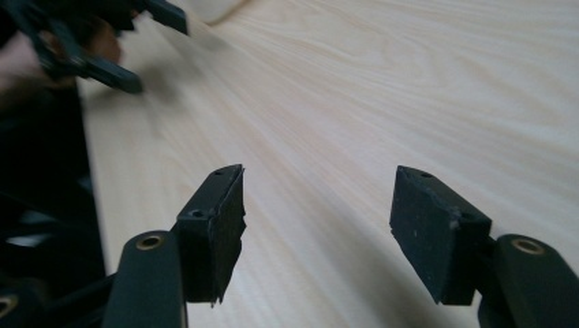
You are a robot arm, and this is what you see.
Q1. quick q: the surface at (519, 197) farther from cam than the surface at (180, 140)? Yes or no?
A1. No.

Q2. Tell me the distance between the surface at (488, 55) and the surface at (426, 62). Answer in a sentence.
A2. The Euclidean distance from the surface at (488, 55) to the surface at (426, 62) measures 0.033 m.

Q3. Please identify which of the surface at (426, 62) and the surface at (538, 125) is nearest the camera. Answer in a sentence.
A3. Of the surface at (538, 125) and the surface at (426, 62), the one nearer the lens is the surface at (538, 125).

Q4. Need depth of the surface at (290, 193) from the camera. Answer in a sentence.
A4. The range from the camera to the surface at (290, 193) is 0.176 m.

